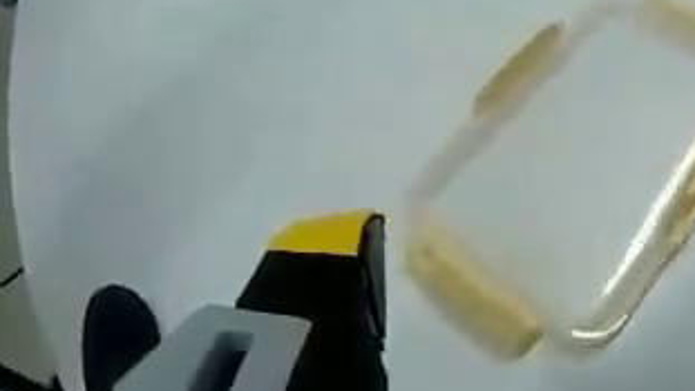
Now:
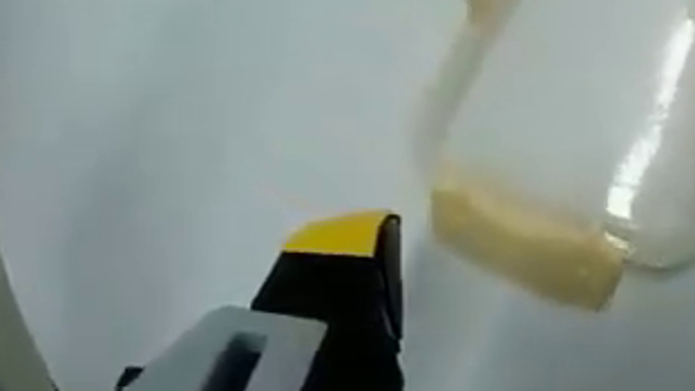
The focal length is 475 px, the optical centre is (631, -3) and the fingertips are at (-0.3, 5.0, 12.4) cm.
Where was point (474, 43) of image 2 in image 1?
[475, 136]
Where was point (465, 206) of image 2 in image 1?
[430, 253]
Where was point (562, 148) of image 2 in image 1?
[523, 234]
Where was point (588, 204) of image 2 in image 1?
[531, 281]
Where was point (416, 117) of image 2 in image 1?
[415, 177]
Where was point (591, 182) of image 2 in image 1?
[538, 265]
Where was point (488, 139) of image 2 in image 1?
[466, 212]
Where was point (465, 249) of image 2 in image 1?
[422, 283]
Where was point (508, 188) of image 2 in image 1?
[472, 251]
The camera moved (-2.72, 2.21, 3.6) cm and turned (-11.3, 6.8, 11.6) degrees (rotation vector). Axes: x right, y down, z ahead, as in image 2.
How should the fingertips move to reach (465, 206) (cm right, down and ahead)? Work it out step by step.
Match in image 1: (430, 253)
Lens distortion: too large to triangulate
Estimated depth ≈ 14.0 cm
Right of the camera ≈ -5.5 cm
Down from the camera ≈ 7.0 cm
Offset = (right, down, depth) − fingertips = (-5.5, 7.0, 14.0) − (-0.3, 5.0, 12.4) = (-5.2, 2.0, 1.6) cm
Between the fingers? no
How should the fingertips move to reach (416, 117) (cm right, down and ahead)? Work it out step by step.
Match in image 1: (415, 177)
Lens distortion: too large to triangulate
Estimated depth ≈ 15.8 cm
Right of the camera ≈ -7.9 cm
Down from the camera ≈ 4.4 cm
Offset = (right, down, depth) − fingertips = (-7.9, 4.4, 15.8) − (-0.3, 5.0, 12.4) = (-7.6, -0.6, 3.4) cm
Between the fingers? no
